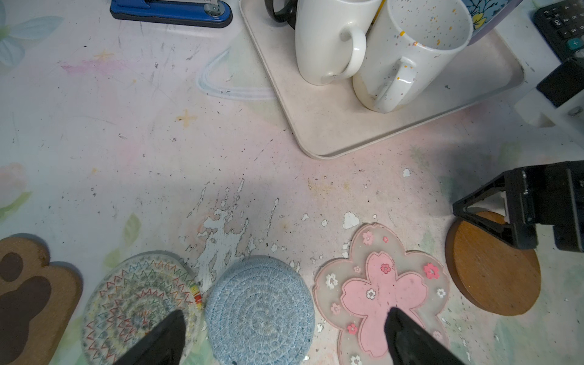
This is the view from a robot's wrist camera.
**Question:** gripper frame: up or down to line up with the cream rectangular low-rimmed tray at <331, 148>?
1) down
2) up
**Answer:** 2)

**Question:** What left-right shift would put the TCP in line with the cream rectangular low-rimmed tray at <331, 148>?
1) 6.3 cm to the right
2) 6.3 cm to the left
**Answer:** 1)

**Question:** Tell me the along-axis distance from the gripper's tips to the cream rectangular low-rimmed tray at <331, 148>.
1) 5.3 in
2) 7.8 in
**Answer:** 2)

